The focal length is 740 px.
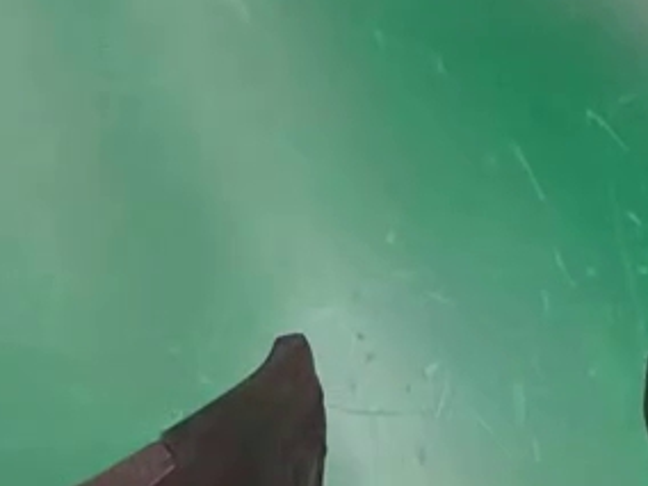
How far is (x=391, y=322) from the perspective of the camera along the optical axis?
20.7 centimetres

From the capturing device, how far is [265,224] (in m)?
0.212

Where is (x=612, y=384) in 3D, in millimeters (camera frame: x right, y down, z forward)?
(87, 43, 211)

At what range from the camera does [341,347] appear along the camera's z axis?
7.94 inches

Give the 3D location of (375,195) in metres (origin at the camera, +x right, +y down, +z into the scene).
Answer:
(0.016, -0.014, 0.221)

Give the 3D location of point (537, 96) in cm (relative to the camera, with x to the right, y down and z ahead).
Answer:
(7.4, -5.0, 24.6)

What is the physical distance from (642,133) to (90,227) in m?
0.182

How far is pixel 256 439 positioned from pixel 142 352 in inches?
4.82

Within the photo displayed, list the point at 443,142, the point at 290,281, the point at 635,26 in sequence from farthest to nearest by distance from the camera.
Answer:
the point at 635,26 > the point at 443,142 > the point at 290,281

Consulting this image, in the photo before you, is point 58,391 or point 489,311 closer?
point 58,391

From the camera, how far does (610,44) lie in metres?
0.262

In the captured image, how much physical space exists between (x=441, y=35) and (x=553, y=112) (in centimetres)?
4.6

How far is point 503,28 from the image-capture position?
25.5 cm

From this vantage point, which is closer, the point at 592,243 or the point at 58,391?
the point at 58,391

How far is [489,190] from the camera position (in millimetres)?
229

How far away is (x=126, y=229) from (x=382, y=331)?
2.90 inches

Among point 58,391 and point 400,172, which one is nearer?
point 58,391

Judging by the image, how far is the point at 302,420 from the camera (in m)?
0.088

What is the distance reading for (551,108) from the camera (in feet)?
0.806

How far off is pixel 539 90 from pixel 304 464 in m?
0.193

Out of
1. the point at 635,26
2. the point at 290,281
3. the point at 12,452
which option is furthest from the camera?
the point at 635,26

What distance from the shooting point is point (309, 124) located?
0.743ft

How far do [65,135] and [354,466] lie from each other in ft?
0.388
